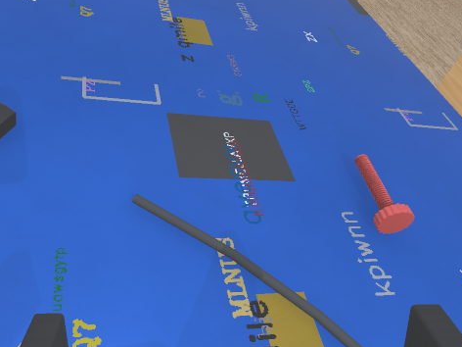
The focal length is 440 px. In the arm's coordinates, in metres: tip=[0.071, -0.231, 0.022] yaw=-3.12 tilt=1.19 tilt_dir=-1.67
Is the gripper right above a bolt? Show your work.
Bolt: pixel (389, 212)
Going straight down, the gripper lands: below the picture
Gap right in the picture ≈ 0.103 m
Gap up in the picture ≈ 0.087 m
Picture right, in the arm's axes = (cos(yaw), sin(yaw)) = (cos(-3.12), sin(-3.12)) = (-1.000, -0.022)
Picture up, in the arm's axes = (-sin(yaw), cos(yaw)) = (0.022, -1.000)
Move = gap right × picture right + gap up × picture up = 0.103 × (-1.000, -0.022) + 0.087 × (0.022, -1.000) = (-0.101, -0.089) m
Target = tip + move = (0.071, -0.231) + (-0.101, -0.089) = (-0.030, -0.320) m
Distance to move = √((-0.101)² + (-0.089)²) = 0.135 m
Lined up (within 0.02 m)? 0.135 ≥ 0.02, so no
